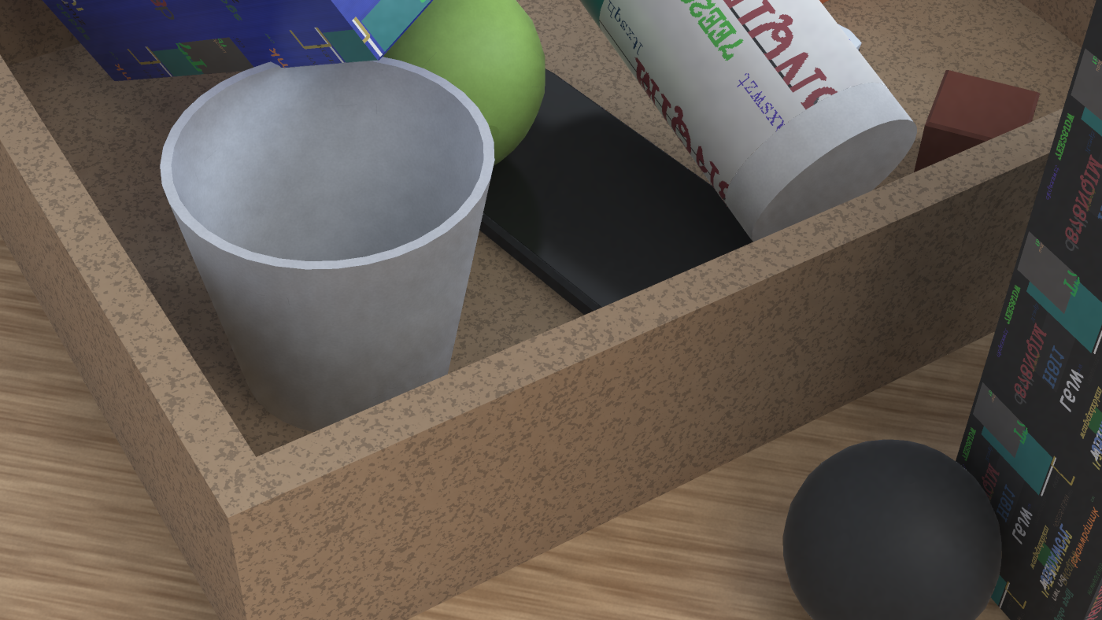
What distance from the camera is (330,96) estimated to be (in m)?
0.503

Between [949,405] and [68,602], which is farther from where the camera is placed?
[949,405]

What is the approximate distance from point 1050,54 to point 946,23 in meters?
0.041

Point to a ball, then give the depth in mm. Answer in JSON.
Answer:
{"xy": [892, 536], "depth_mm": 420}

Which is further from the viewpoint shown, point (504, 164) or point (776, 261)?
point (504, 164)

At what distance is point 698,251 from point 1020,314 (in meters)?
0.153

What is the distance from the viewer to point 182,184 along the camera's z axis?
1.540 ft

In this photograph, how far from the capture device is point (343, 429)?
1.346 feet

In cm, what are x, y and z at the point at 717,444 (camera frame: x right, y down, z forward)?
(4.9, 3.9, 49.2)

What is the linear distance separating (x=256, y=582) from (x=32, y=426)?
12.9 cm

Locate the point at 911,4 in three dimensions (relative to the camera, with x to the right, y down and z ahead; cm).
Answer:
(14.2, -12.0, 66.3)

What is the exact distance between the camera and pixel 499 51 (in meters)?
0.526

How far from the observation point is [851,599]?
0.425 meters

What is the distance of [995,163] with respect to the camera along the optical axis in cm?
48.5

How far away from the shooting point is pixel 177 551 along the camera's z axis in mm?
475

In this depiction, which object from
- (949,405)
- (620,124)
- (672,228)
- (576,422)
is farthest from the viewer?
(620,124)

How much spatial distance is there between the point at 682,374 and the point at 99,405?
0.179 meters

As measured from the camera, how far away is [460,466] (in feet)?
1.406
